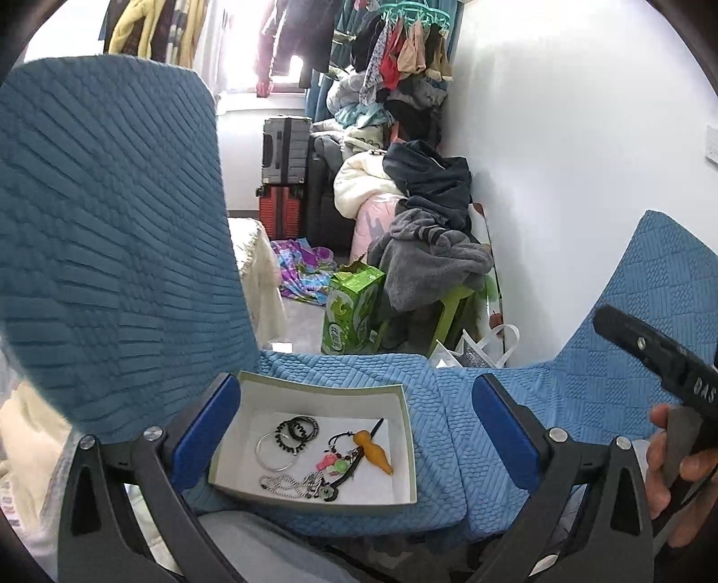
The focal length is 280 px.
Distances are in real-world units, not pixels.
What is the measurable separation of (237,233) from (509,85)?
3.790 feet

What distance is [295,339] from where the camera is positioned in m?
1.112

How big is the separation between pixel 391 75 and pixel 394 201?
0.572 m

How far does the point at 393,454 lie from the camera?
363mm

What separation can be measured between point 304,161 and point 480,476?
151.2cm

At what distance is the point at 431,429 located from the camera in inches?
16.78

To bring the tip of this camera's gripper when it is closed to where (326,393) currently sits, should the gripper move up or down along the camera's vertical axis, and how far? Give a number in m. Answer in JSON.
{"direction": "down", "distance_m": 0.106}

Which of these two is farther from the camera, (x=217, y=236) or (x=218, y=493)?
(x=217, y=236)

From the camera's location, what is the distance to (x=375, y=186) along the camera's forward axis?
1073mm

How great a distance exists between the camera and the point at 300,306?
4.193 ft

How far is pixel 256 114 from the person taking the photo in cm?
165.0

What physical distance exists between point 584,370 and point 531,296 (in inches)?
14.76

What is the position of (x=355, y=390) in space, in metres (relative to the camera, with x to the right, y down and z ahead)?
(0.001, 0.132, 0.371)

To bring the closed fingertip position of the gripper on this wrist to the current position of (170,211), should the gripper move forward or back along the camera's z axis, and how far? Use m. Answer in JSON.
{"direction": "forward", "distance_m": 0.090}

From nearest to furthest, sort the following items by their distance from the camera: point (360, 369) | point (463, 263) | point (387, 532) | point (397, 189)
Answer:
point (387, 532) → point (360, 369) → point (463, 263) → point (397, 189)

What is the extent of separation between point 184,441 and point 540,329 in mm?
957

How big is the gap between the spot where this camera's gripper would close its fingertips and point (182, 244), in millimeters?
239

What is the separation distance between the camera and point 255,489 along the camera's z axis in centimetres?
30.9

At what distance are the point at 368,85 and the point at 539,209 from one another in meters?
0.843

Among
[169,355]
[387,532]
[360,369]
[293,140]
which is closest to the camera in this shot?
[169,355]

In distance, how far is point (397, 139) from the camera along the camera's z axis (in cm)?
121.1

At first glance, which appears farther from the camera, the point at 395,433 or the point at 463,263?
the point at 463,263

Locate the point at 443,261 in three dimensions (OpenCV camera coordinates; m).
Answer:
(0.253, -0.099, 0.764)

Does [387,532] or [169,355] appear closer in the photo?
[169,355]

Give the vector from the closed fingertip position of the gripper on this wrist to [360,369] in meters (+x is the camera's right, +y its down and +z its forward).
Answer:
(0.010, 0.109, 0.395)

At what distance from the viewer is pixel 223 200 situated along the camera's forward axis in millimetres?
336

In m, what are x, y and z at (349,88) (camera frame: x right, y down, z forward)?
(-0.030, -1.107, 1.165)
